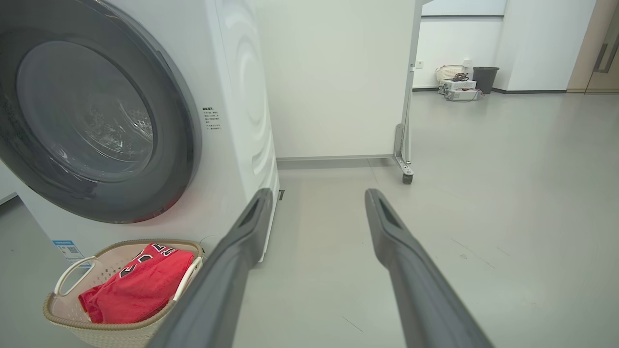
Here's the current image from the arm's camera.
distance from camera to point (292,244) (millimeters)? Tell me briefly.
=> Point (292,244) appears at a camera distance of 750 mm.
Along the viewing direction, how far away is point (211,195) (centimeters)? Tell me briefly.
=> Point (211,195) appears at a camera distance of 56.2 cm.
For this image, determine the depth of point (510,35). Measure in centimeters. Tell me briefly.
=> The depth of point (510,35) is 241.1 cm.
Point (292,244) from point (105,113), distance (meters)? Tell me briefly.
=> Taking depth into account, point (292,244) and point (105,113) are 0.572 m apart.
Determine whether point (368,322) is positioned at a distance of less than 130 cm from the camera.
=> yes
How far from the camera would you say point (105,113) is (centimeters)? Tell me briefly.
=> Measured from the camera, point (105,113) is 51.5 cm away.
